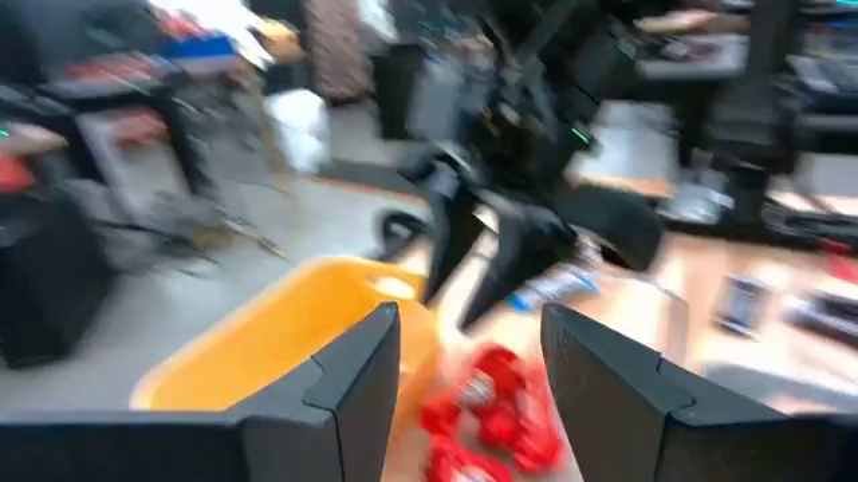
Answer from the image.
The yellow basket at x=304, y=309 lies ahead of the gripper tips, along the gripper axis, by 25.3 centimeters.
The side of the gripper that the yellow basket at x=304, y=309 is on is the left.
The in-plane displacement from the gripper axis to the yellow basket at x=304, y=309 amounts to 12.7 centimeters to the left and 13.4 centimeters down.
